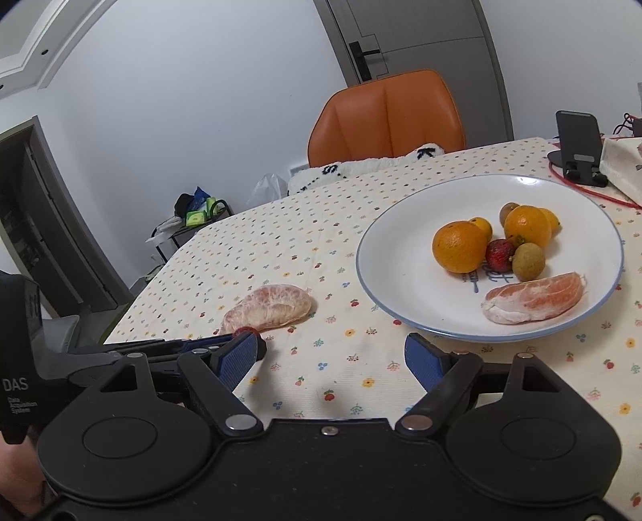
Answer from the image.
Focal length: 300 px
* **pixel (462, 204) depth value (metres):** 0.3
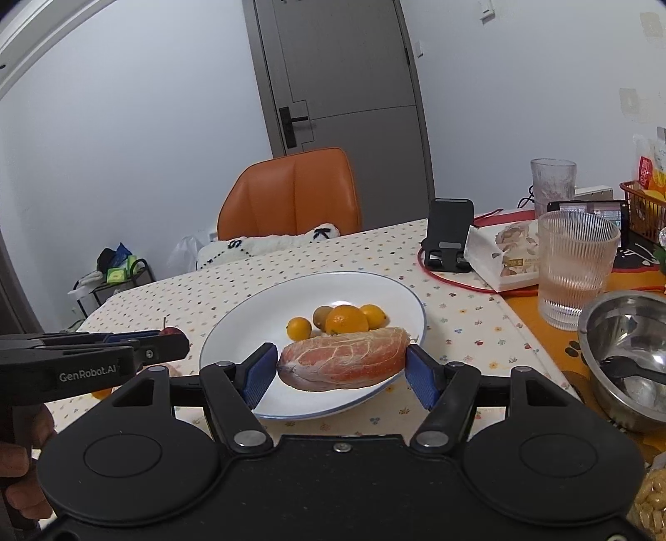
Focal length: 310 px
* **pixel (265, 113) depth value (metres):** 1.5
